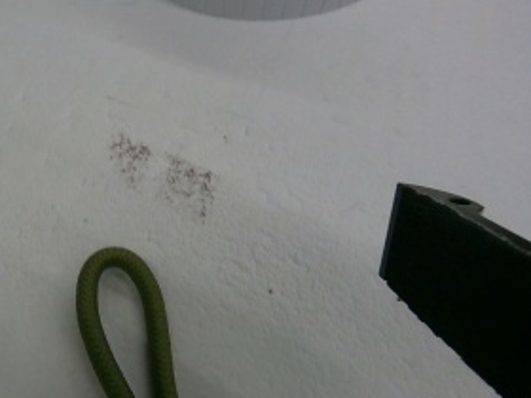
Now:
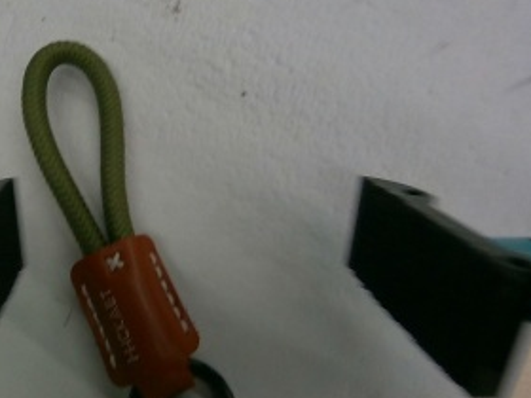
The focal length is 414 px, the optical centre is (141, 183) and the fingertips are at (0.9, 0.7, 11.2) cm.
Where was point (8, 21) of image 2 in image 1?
[52, 222]
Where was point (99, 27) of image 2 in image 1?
[136, 229]
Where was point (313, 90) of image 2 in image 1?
[330, 287]
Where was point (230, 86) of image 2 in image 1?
[257, 284]
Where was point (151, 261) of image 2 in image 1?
out of view
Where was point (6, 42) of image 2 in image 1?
[51, 241]
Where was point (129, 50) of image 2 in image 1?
[165, 250]
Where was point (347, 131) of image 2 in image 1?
[366, 326]
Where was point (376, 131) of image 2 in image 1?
[391, 326]
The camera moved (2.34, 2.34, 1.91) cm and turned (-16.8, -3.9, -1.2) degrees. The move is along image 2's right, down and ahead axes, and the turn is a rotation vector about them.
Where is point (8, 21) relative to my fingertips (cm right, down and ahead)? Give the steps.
Same point in image 1: (52, 222)
Lens distortion: small
Without the rotation = (52, 222) rotated by (16.8, 3.9, 1.2) degrees = (81, 98)
Shift in y = 98 - 21 = 77 px
Pixels from centre = 98 - 183 = -85 px
Depth = (focal length · move down - pixels from centre · move ahead) / shift = (414 · 2.34 - (-85) · 1.91) / 77 = (968.76 - (-162.35)) / 77 = 1131.11 / 77 = 14.7 cm
Right of the camera = (x - centre x) · depth / focal length = (8 - 141) · 14.7 / 414 = -4.7 cm
Down from the camera = (y - centre y) · depth / focal length = (21 - 183) · 14.7 / 414 = -5.8 cm
Offset = (right, down, depth) - fingertips = (-4.7, -5.8, 14.7) - (0.9, 0.7, 11.2) = (-5.6, -6.5, 3.5) cm
Between the fingers? no
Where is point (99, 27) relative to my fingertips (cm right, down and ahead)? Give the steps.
Same point in image 1: (136, 229)
Lens distortion: small
Without the rotation = (136, 229) rotated by (16.8, 3.9, 1.2) degrees = (165, 107)
Shift in y = 107 - 27 = 80 px
Pixels from centre = 107 - 183 = -76 px
Depth = (focal length · move down - pixels from centre · move ahead) / shift = (414 · 2.34 - (-76) · 1.91) / 80 = (968.76 - (-145.16)) / 80 = 1113.92 / 80 = 13.9 cm
Right of the camera = (x - centre x) · depth / focal length = (99 - 141) · 13.9 / 414 = -1.4 cm
Down from the camera = (y - centre y) · depth / focal length = (27 - 183) · 13.9 / 414 = -5.2 cm
Offset = (right, down, depth) - fingertips = (-1.4, -5.2, 13.9) - (0.9, 0.7, 11.2) = (-2.3, -5.9, 2.7) cm
Between the fingers? no
